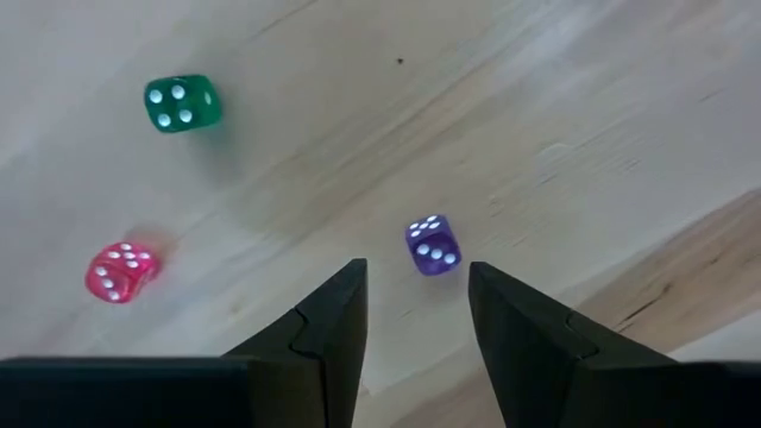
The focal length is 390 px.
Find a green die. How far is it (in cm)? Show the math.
Position in the image: (181, 99)
Edge pixels: (177, 76), (187, 129)
Size in pixels = sqrt((187 - 177)^2 + (129 - 76)^2) = 54 px
Physical size ≈ 1.3 cm
Distance = focal length * physical size / size in pixels = 390 * 1.3 / 54 = 9.4 cm
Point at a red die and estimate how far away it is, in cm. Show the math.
Position in the image: (125, 266)
Edge pixels: (101, 251), (139, 289)
Size in pixels = sqrt((139 - 101)^2 + (289 - 251)^2) = 54 px
Physical size ≈ 1.6 cm
Distance = focal length * physical size / size in pixels = 390 * 1.6 / 54 = 11.6 cm
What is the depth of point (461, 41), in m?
0.105
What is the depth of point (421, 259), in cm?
11.4
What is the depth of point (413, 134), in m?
0.113
